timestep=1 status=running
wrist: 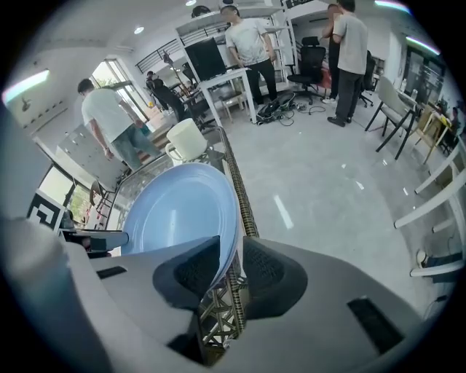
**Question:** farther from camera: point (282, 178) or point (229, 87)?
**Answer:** point (229, 87)

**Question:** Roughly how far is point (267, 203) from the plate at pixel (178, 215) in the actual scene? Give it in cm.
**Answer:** 82.4

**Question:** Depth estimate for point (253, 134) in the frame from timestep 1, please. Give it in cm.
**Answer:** 136.0

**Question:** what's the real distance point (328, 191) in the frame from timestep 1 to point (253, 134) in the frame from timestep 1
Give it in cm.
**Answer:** 107.0

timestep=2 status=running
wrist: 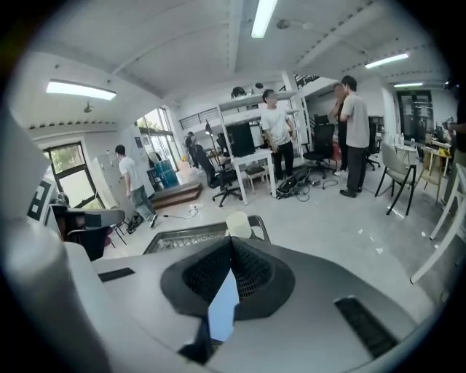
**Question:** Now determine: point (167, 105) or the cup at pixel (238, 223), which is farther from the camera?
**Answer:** point (167, 105)

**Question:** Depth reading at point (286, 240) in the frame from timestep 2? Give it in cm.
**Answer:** 102.5

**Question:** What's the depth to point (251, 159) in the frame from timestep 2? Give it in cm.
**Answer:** 153.3

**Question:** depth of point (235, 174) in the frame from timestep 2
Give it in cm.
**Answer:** 190.6

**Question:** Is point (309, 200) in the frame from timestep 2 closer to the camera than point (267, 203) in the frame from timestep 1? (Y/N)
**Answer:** N

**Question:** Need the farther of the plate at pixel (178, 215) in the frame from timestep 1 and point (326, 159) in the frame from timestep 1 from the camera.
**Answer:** point (326, 159) in the frame from timestep 1

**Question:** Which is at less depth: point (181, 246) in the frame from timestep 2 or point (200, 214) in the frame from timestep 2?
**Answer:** point (181, 246) in the frame from timestep 2

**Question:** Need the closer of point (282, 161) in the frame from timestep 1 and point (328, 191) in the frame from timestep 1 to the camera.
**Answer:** point (328, 191) in the frame from timestep 1

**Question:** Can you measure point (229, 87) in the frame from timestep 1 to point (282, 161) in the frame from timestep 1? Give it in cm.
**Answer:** 168.8

